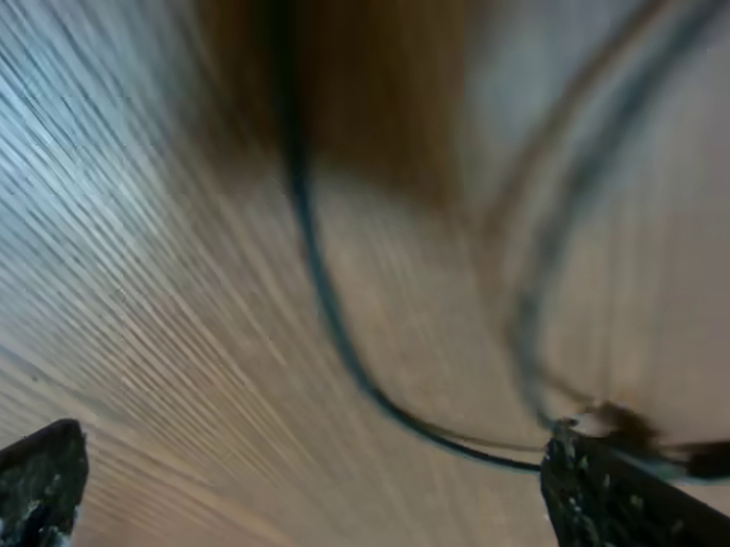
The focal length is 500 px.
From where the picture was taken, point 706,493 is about 23.6 cm away.
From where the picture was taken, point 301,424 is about 16.8 cm away.
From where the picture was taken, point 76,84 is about 7.9 cm away.
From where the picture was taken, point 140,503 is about 20.8 cm away.
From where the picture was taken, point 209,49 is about 7.8 cm away.
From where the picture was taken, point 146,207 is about 9.8 cm away.
